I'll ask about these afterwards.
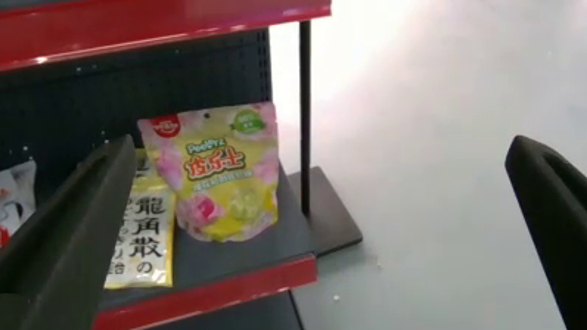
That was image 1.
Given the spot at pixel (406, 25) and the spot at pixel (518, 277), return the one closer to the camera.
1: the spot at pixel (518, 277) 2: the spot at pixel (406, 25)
1
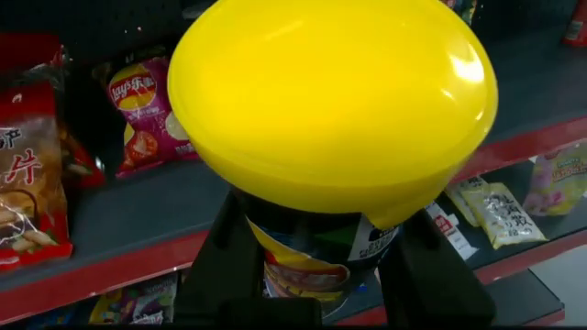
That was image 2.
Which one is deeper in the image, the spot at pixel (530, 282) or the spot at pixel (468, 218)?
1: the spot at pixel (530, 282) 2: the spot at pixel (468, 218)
1
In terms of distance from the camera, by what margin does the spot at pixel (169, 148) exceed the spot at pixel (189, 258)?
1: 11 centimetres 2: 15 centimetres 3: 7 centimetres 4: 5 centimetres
1
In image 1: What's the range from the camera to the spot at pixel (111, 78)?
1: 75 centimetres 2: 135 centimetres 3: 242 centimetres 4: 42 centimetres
1
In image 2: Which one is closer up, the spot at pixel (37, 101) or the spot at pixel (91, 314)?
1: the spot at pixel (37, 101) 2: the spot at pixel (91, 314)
1
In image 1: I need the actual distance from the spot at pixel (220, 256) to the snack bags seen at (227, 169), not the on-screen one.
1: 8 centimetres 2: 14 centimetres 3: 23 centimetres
2
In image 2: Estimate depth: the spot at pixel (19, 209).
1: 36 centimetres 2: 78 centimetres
1
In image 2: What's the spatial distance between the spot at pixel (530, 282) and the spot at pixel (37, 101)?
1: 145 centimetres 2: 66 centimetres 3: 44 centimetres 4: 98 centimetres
1
